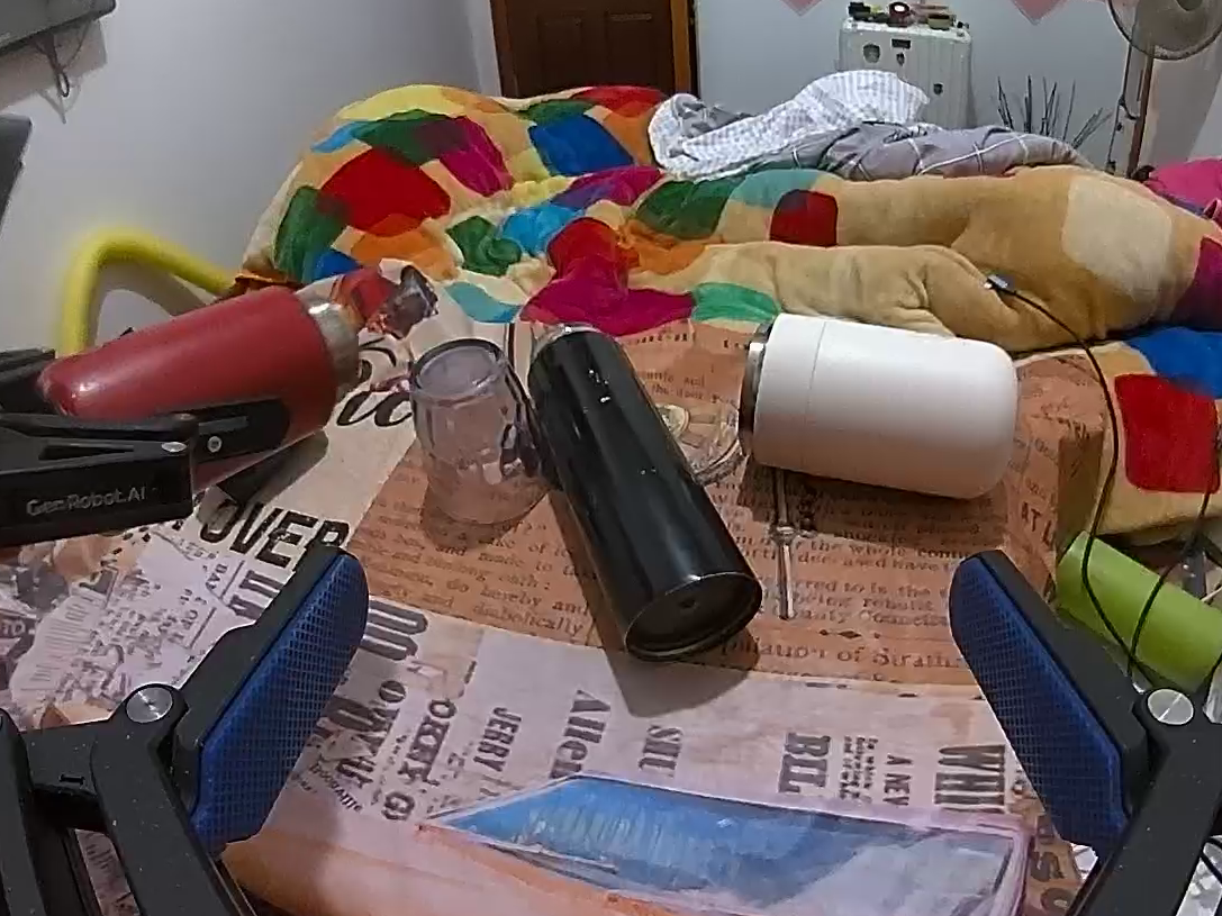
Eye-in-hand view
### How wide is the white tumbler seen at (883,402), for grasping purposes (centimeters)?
8.1 cm

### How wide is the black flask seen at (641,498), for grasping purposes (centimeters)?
6.3 cm

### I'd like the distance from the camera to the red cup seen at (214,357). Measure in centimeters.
19.7 cm

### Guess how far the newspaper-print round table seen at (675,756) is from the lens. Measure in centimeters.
26.2 cm

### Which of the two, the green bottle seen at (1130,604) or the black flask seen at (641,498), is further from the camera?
the green bottle

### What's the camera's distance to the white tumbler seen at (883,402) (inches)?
12.8 in

